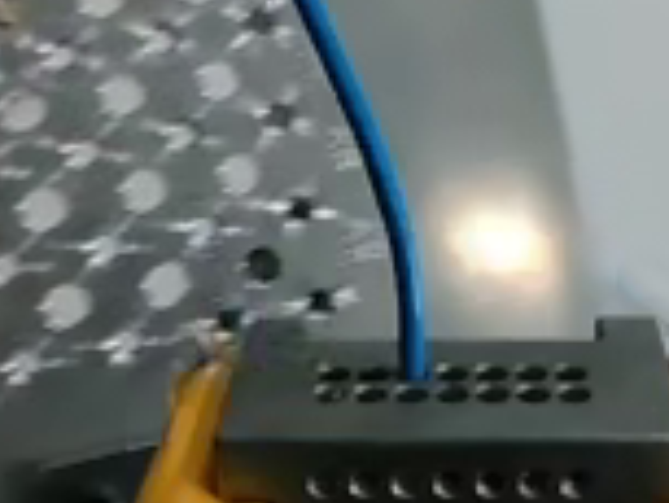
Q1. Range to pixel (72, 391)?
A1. 10.6 inches

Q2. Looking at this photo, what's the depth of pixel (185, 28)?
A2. 10.7 inches

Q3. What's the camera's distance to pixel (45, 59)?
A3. 10.5 inches

